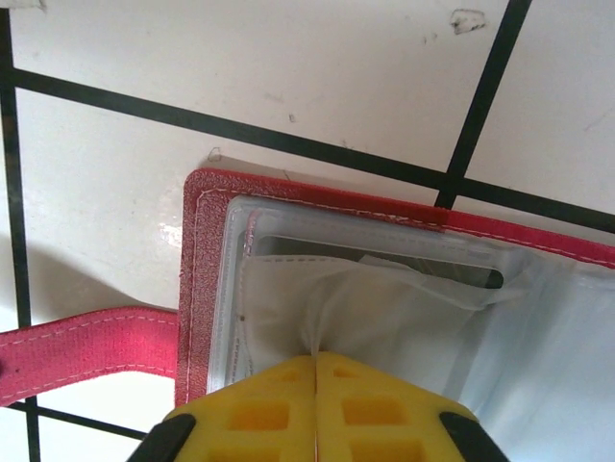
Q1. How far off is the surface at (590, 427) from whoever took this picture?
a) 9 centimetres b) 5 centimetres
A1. a

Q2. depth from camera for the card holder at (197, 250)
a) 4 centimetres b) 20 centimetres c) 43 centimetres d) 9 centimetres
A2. d

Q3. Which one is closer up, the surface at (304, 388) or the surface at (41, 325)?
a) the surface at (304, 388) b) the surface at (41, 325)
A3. a

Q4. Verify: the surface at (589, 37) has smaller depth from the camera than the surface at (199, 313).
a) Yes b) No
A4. a

